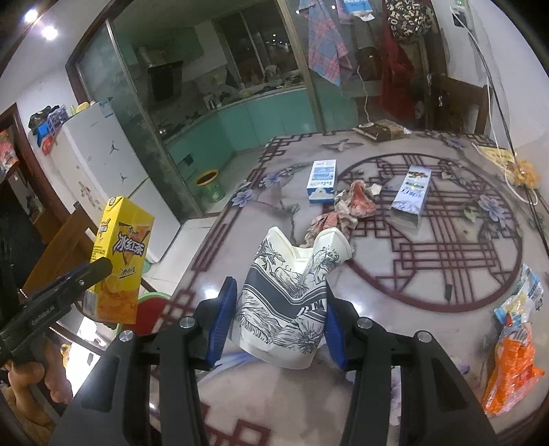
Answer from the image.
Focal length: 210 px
<question>camera to pixel (108,283) longer than camera to pixel (141,122)? Yes or no?</question>
<answer>No</answer>
<question>Tell me how far into the scene pixel (168,131) sits, measured from the camera. Answer in a sentence.</question>
<answer>The scene depth at pixel (168,131) is 1.81 meters.</answer>
<question>how much further is pixel (172,104) than pixel (159,95) from the cam
Answer in a sentence.</question>
<answer>The extra depth of pixel (172,104) over pixel (159,95) is 0.31 meters.</answer>
<question>Pixel (226,143) is how far from the camera? Answer in a sentence.</question>
<answer>From the lens, pixel (226,143) is about 2.70 meters away.</answer>
<question>What's the length of the vector from pixel (108,283) to pixel (172,104)? Answer in a sentence.</question>
<answer>The estimated distance from pixel (172,104) to pixel (108,283) is 2.98 meters.</answer>
<question>What's the depth to pixel (219,271)? Answer in a sentence.</question>
<answer>The camera is separated from pixel (219,271) by 0.35 meters.</answer>
<question>how far apart pixel (219,271) and pixel (159,95)
Answer in a sentence.</question>
<answer>The direct distance between pixel (219,271) and pixel (159,95) works out to 2.71 meters.</answer>
<question>What distance separates pixel (141,122) from pixel (226,143)? Answer in a sentence.</question>
<answer>The segment joining pixel (141,122) and pixel (226,143) has a length of 1.52 meters.</answer>
